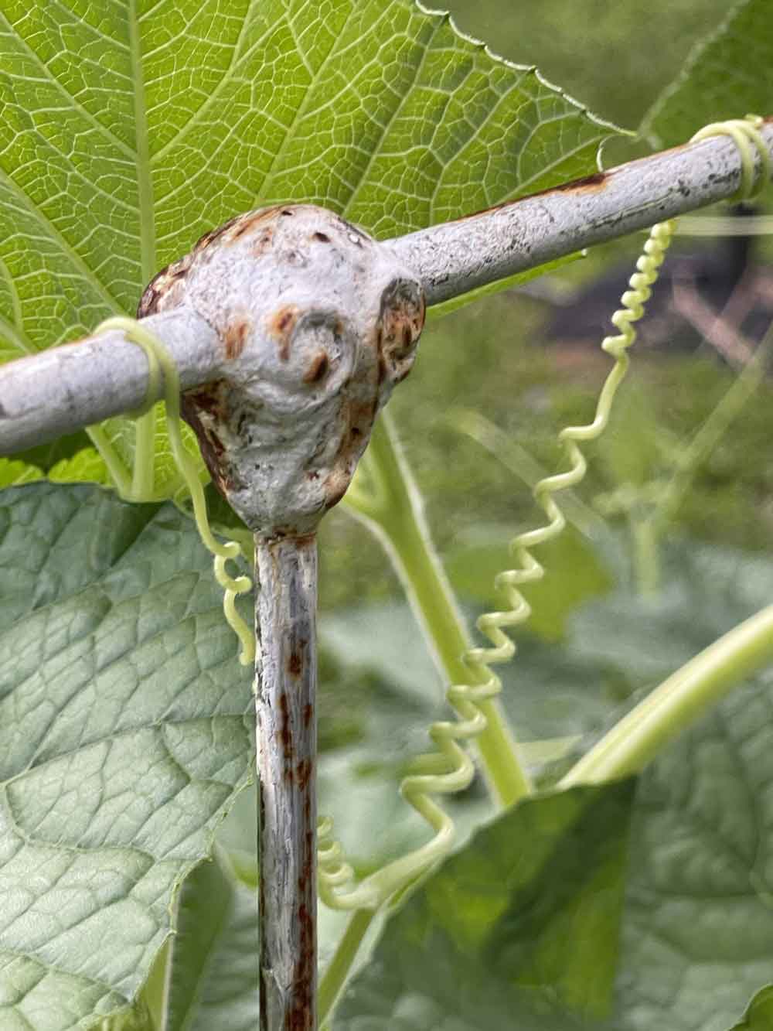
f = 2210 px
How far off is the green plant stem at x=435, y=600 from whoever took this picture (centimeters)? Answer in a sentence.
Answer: The green plant stem at x=435, y=600 has a depth from the camera of 32.8 cm.
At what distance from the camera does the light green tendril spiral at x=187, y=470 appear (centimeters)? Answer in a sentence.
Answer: The distance from the camera to the light green tendril spiral at x=187, y=470 is 23.3 cm.
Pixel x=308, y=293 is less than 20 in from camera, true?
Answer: yes
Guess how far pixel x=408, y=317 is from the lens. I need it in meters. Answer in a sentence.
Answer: In camera coordinates, pixel x=408, y=317 has a depth of 0.230 m.
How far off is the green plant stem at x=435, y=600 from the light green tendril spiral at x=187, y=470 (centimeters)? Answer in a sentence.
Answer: Measured point to point, the light green tendril spiral at x=187, y=470 and the green plant stem at x=435, y=600 are 10.1 cm apart.
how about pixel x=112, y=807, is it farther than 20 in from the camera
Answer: no
